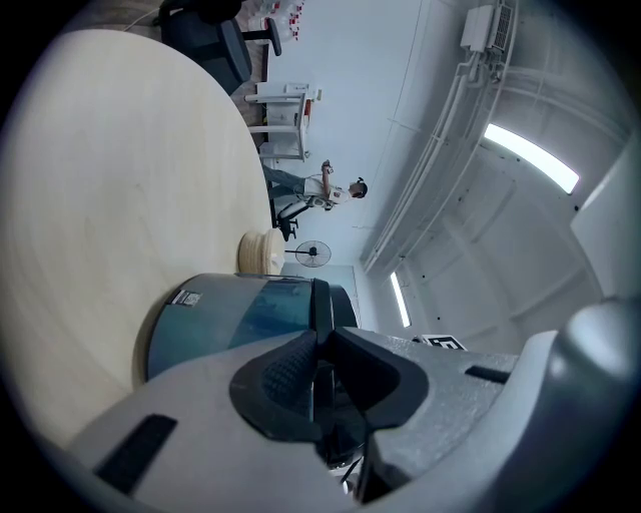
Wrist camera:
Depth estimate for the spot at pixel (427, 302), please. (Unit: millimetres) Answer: Roughly 3029mm.
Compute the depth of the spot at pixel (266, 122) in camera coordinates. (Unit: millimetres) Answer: Roughly 1997mm from the viewpoint.
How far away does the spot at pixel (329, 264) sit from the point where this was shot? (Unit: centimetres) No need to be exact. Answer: The spot at pixel (329, 264) sits about 482cm away.
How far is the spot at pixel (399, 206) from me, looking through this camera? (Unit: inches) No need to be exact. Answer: Looks like 115in.
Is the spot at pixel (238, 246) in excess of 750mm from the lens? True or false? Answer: false
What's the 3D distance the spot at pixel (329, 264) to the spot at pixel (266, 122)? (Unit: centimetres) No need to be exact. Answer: About 397cm, straight-line.
